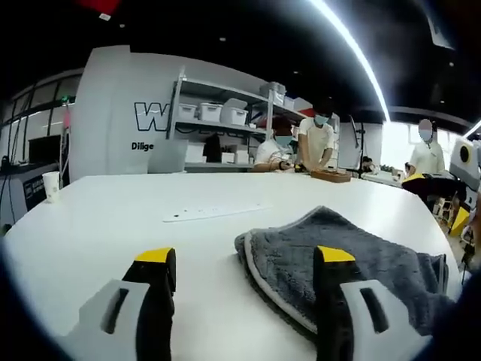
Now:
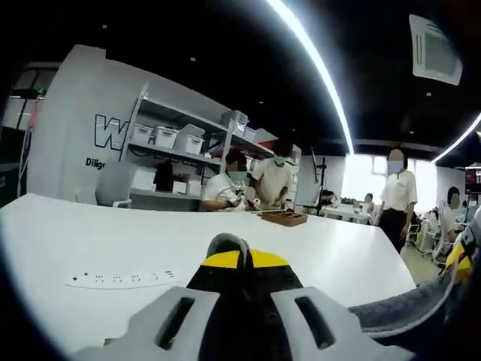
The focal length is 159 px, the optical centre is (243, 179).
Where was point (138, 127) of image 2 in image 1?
[182, 106]
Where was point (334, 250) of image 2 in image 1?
[375, 199]
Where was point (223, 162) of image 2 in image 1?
[268, 130]
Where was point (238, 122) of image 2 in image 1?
[277, 93]
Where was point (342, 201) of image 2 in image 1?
[381, 168]
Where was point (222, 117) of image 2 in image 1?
[261, 90]
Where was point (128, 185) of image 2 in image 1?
[182, 158]
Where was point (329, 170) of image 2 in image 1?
[368, 136]
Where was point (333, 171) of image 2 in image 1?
[371, 138]
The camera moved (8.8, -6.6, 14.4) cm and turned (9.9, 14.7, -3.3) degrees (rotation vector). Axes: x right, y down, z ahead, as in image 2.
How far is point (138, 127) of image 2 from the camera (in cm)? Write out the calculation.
In image 1: (182, 106)
Lens distortion: too large to triangulate
Estimated depth ~ 162.7 cm
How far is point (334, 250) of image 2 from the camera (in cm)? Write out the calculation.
In image 1: (375, 199)
Lens distortion: too large to triangulate
Estimated depth ~ 57.0 cm
